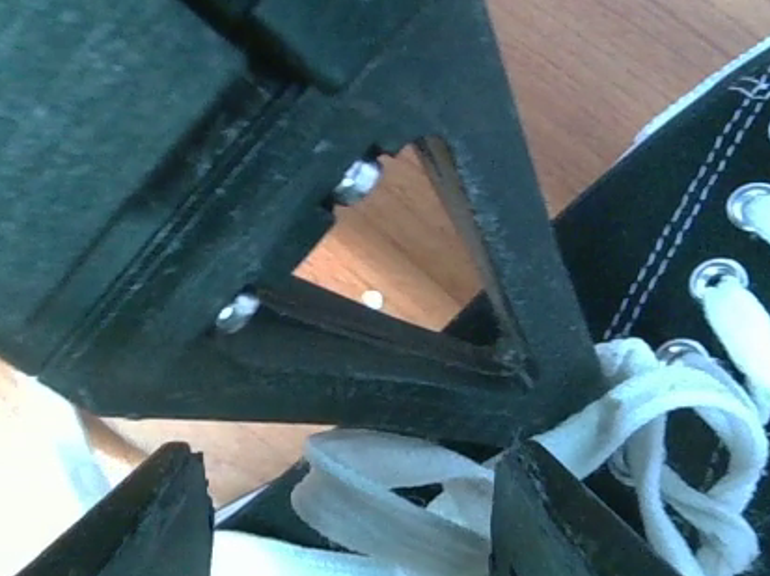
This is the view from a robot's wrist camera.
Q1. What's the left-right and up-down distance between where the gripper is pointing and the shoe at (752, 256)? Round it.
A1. The lateral and vertical move bringing the gripper in line with the shoe at (752, 256) is 0.07 m right and 0.01 m up.

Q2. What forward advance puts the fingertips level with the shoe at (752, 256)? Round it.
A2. In the gripper's forward direction, the gap from the tips to the shoe at (752, 256) measures 0.04 m.

